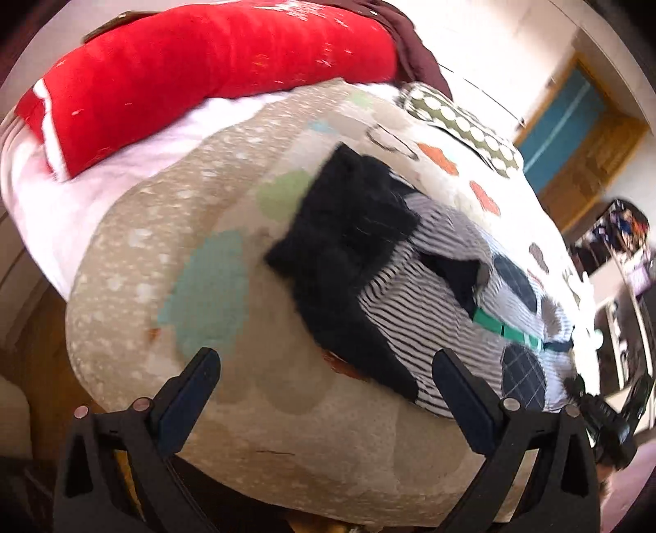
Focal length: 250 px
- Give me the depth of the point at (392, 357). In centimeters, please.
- 16.2cm.
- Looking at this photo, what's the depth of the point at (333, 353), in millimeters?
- 162mm.
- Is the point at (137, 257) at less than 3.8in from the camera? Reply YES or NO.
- NO.
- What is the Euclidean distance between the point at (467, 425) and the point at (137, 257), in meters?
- 0.208m.
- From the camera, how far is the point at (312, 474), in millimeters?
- 123mm.
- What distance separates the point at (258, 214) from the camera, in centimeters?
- 20.4cm.
